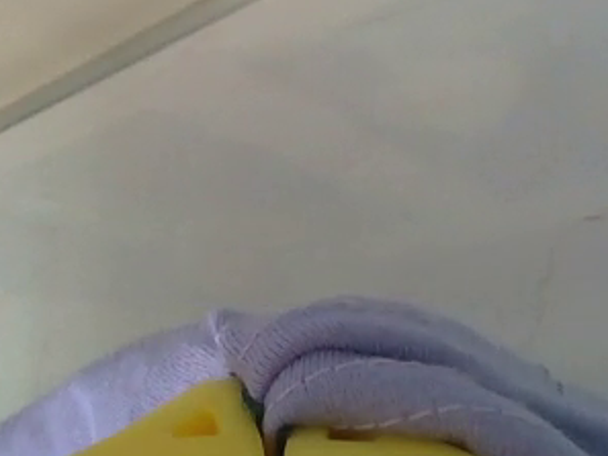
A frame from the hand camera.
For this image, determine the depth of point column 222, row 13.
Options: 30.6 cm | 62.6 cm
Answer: 62.6 cm
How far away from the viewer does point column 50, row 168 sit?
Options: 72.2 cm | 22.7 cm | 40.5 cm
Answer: 72.2 cm
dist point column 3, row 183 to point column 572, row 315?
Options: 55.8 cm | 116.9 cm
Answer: 55.8 cm
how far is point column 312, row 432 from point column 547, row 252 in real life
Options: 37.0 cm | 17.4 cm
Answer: 37.0 cm
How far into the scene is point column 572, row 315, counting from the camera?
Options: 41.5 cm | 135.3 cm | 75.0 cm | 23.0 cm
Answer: 41.5 cm
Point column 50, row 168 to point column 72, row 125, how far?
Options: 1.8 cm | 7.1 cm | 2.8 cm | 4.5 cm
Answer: 4.5 cm
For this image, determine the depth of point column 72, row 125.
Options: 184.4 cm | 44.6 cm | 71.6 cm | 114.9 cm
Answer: 71.6 cm
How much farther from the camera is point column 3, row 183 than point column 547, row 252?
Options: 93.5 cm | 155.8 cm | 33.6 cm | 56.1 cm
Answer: 33.6 cm
